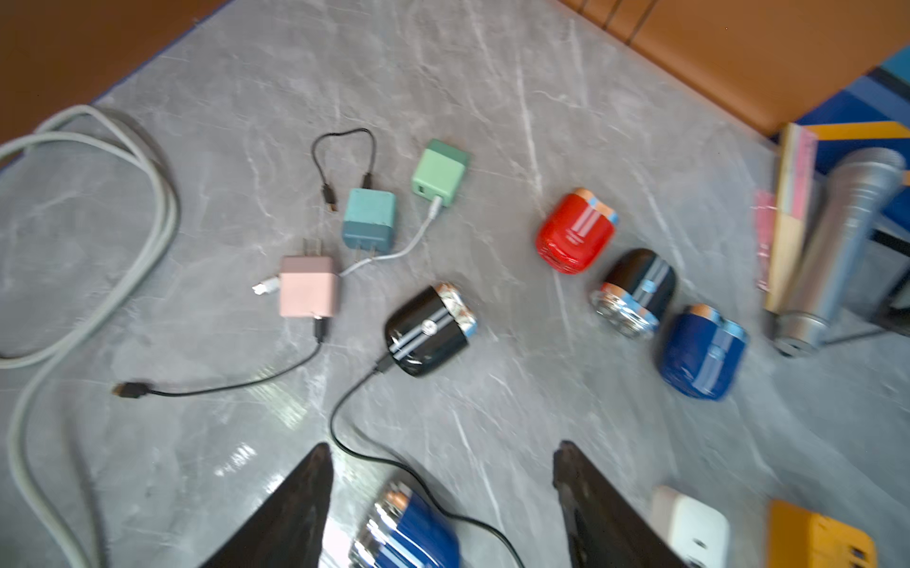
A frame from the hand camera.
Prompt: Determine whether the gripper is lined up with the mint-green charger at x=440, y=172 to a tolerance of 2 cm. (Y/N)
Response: N

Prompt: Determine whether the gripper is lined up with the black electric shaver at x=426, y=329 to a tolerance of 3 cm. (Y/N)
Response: N

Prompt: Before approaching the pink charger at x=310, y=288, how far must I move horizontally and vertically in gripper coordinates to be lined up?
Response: It's 4.2 in left and 1.2 in down in the gripper's frame.

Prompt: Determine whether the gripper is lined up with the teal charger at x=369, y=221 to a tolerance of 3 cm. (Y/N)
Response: N

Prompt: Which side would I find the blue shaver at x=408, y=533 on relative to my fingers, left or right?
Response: Left!

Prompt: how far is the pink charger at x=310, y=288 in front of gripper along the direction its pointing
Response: I'd say 6.1 in.

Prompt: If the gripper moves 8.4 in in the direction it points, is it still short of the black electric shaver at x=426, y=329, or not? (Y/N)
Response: N

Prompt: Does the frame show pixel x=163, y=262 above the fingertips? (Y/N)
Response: Y.

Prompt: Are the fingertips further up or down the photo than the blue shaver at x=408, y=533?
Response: In the photo, the fingertips appear further up.

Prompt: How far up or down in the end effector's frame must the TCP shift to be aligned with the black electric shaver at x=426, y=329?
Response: The gripper should go 2.1 in down.

